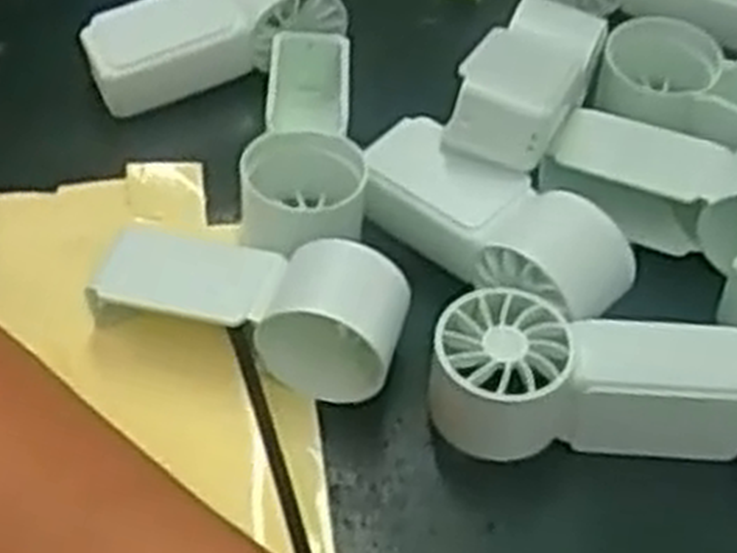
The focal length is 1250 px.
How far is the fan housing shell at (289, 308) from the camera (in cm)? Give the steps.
Opposite edges: (120, 232), (394, 356)
Physical size ≈ 9.1 cm
Size in pixels = sqrt((394 - 120)^2 + (356 - 232)^2) = 301 px
Distance from the camera = focal length * physical size / size in pixels = 1250 * 9.1 / 301 = 37.8 cm
